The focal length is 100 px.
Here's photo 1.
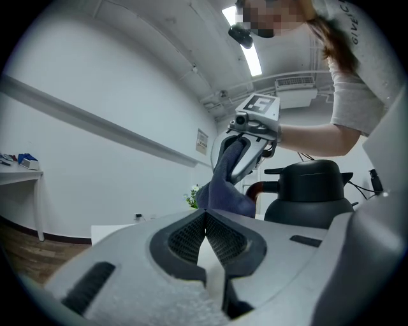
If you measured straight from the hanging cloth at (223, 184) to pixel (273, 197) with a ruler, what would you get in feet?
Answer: Around 7.7 ft, point to point.
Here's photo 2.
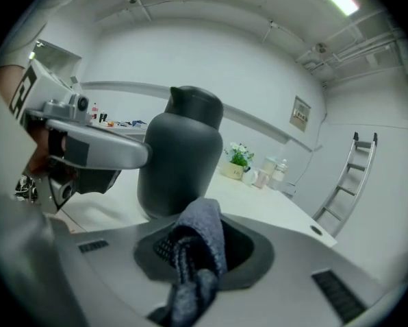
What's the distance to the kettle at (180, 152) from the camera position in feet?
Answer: Maybe 0.4 ft.
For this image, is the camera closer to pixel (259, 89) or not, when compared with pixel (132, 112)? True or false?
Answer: True.
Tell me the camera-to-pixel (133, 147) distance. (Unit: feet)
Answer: 0.3 ft, roughly.
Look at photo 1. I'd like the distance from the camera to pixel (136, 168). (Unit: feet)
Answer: Estimated at 3.8 ft.
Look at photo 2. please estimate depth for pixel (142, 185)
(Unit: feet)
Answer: It's about 0.5 ft away.
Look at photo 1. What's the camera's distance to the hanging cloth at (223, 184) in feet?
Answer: Maybe 0.4 ft.
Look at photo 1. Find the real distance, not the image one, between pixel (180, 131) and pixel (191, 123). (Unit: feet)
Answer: approx 1.4 ft
